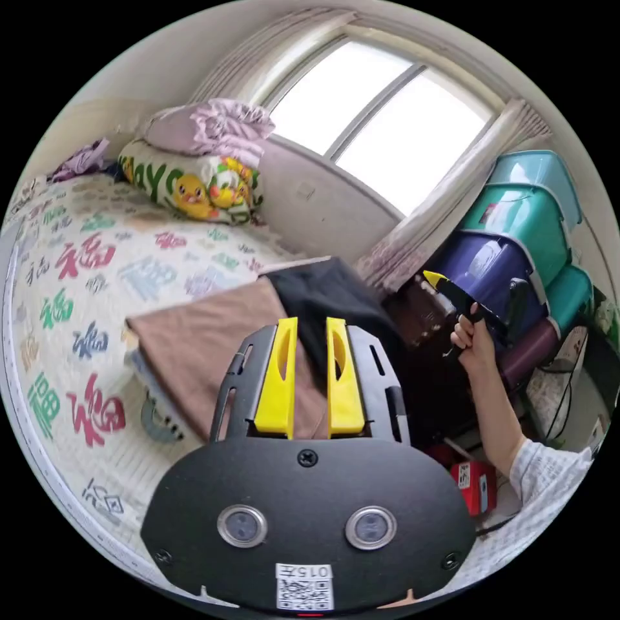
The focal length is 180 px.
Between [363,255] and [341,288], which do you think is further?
[363,255]

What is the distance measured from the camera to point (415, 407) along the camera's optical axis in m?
0.594

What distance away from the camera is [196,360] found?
0.774ft

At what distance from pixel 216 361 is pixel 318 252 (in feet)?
3.211

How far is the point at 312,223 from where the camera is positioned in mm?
1023

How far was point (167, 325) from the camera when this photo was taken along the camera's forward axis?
240mm

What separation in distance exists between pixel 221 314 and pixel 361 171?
1.229m

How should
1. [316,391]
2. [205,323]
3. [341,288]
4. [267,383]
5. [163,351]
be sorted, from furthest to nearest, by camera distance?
1. [341,288]
2. [316,391]
3. [205,323]
4. [163,351]
5. [267,383]

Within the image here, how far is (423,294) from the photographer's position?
2.119 feet

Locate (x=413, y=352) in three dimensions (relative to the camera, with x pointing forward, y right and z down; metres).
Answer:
(0.538, 0.332, 0.117)

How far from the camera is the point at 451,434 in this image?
54.4 centimetres

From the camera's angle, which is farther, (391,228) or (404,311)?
(391,228)

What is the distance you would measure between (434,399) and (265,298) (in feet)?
2.297

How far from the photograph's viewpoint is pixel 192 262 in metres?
0.486

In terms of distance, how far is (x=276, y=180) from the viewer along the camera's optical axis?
93.0cm

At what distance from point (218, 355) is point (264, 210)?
1.091 meters

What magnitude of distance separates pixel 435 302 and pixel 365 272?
42.4 cm

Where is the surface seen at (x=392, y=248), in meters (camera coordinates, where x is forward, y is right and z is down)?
(0.801, 0.392, -0.330)

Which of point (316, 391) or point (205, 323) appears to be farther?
point (316, 391)

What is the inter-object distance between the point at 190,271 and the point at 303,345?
15.69 inches

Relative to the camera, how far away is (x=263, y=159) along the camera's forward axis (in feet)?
2.844

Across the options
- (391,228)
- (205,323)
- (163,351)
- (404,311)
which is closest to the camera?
(163,351)

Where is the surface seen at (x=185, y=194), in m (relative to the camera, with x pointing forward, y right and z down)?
(0.520, -0.509, -0.492)
